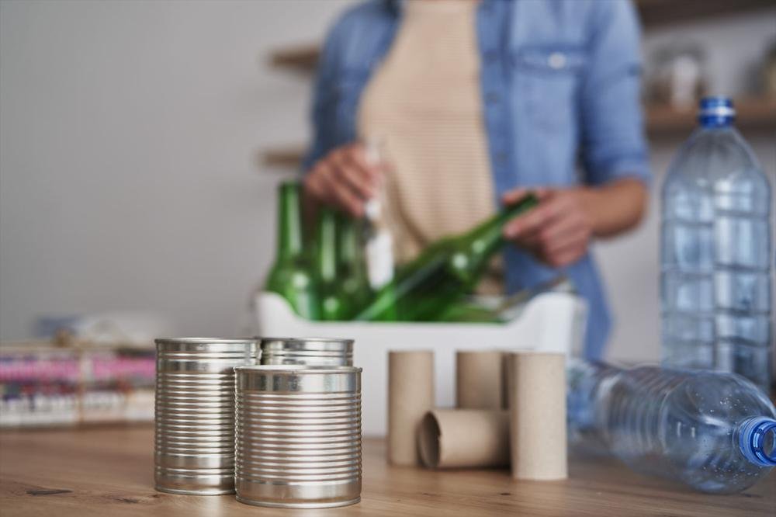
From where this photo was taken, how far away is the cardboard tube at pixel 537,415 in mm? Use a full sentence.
Looking through the camera, the cardboard tube at pixel 537,415 is about 1044 mm away.

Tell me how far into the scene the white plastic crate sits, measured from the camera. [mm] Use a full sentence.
The scene depth at the white plastic crate is 1296 mm.

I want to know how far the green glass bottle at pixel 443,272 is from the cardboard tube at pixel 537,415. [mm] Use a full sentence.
The green glass bottle at pixel 443,272 and the cardboard tube at pixel 537,415 are 381 mm apart.

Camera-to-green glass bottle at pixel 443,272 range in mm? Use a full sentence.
The z-distance from the camera to the green glass bottle at pixel 443,272 is 1404 mm.

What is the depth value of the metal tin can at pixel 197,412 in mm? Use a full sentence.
The metal tin can at pixel 197,412 has a depth from the camera of 950 mm.

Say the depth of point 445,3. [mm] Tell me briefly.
The scene depth at point 445,3 is 1942 mm.

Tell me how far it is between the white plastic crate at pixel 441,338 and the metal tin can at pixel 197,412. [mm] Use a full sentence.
Taking depth into account, the white plastic crate at pixel 441,338 and the metal tin can at pixel 197,412 are 395 mm apart.

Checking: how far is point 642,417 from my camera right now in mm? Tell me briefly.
Looking through the camera, point 642,417 is about 1070 mm away.

